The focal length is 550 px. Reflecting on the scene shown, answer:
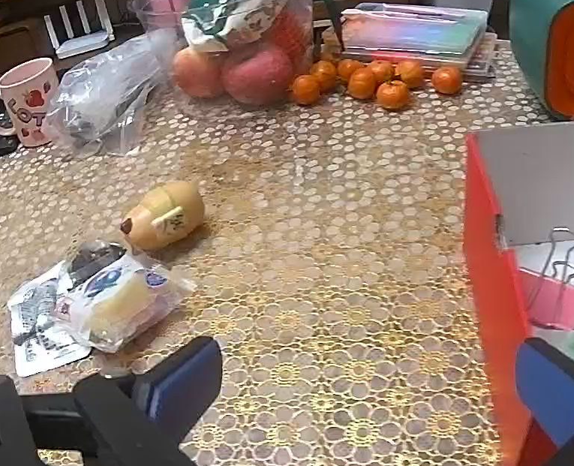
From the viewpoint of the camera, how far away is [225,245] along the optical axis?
481 millimetres

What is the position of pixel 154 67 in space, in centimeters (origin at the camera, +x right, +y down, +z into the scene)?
(-17.7, -21.1, 69.3)

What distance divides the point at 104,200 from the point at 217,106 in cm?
19.8

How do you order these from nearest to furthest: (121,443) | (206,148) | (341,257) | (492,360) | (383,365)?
(121,443) < (492,360) < (383,365) < (341,257) < (206,148)

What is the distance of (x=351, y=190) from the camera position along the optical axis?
20.05 inches

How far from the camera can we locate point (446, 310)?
15.10 inches

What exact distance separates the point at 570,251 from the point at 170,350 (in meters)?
0.32

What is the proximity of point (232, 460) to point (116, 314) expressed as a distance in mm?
134

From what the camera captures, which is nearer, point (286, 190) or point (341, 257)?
point (341, 257)

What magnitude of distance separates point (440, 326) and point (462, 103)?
0.32 m

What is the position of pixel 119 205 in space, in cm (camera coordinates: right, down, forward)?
(-17.3, -2.6, 55.8)

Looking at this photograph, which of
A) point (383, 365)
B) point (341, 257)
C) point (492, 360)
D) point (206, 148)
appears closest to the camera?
point (492, 360)

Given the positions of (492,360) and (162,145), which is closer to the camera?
(492,360)

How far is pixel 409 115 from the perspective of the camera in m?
0.59

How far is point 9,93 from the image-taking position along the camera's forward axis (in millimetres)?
655

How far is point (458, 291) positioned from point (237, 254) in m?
0.18

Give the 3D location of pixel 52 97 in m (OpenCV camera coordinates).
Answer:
(-0.316, -0.173, 0.683)

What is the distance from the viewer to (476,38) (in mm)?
633

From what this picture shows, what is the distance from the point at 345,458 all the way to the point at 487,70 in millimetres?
500

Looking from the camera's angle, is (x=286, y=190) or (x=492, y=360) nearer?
(x=492, y=360)

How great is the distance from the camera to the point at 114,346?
15.32 inches

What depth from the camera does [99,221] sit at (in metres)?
0.55

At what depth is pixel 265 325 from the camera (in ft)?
1.33
